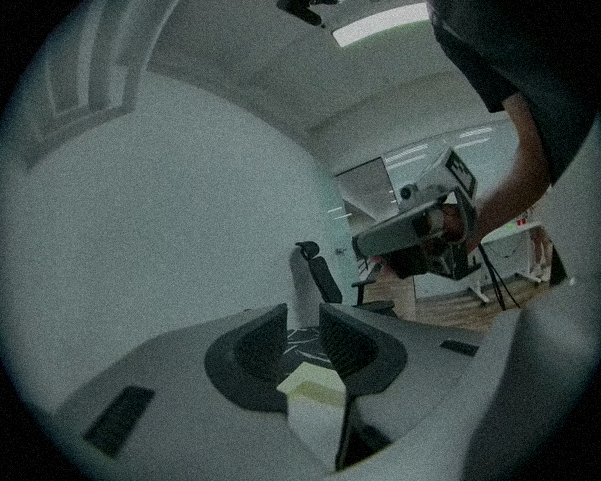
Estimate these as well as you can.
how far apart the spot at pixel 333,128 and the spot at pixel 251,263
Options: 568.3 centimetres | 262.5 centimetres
262.5 centimetres
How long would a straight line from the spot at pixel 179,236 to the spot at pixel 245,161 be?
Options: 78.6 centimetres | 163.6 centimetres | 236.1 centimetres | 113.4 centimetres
78.6 centimetres
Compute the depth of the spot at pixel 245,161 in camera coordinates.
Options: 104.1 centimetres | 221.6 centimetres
104.1 centimetres
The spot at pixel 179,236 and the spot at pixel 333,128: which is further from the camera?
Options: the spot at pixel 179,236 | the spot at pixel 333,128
the spot at pixel 333,128
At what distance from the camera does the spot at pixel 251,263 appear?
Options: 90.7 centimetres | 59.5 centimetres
90.7 centimetres
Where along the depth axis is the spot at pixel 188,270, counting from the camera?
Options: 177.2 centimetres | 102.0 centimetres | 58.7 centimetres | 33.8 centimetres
58.7 centimetres
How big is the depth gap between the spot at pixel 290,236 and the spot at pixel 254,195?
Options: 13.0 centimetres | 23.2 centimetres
23.2 centimetres
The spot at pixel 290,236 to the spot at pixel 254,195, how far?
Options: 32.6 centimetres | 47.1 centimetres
47.1 centimetres
